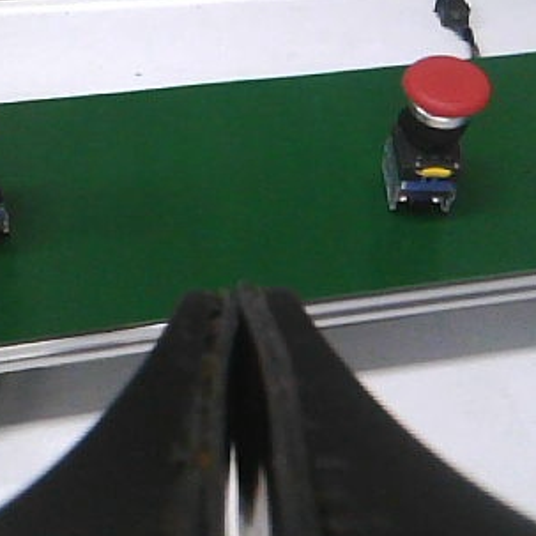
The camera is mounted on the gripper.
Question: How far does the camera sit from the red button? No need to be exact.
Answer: 38 cm

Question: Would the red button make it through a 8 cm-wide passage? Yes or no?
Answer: yes

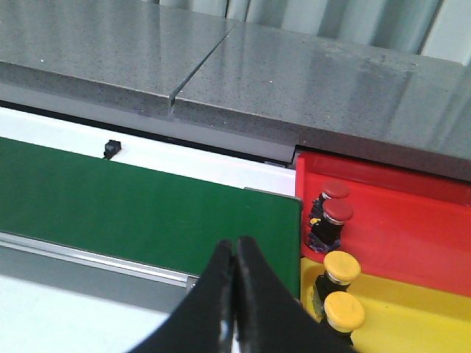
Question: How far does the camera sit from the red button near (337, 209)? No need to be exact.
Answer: 45 cm

